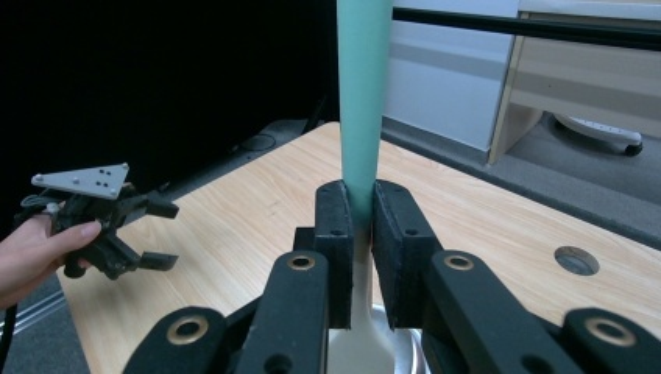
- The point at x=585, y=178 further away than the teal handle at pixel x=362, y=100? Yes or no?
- yes
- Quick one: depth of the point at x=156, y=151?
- Close to 148.2 cm.
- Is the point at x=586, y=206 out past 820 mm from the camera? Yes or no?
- yes
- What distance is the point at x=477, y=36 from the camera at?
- Its depth is about 140.8 cm.
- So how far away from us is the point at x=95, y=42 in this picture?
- About 117.0 cm from the camera.
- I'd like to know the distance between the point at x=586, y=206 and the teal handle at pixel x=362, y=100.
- That's roughly 167.0 cm.
